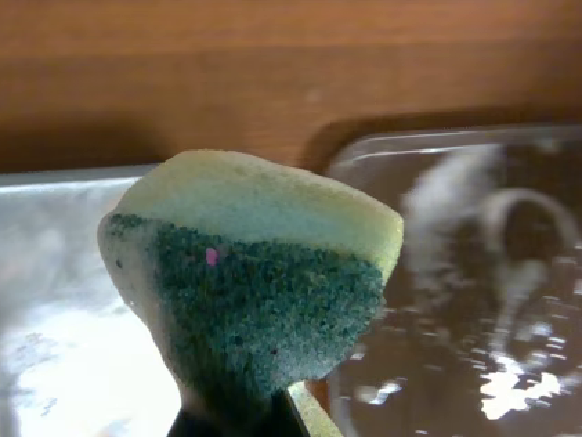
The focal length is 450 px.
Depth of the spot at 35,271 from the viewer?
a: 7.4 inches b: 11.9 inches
b
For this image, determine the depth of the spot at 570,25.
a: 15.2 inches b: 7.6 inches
a
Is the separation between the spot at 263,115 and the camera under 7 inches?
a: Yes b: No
b
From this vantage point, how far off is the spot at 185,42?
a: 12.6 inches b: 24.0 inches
a
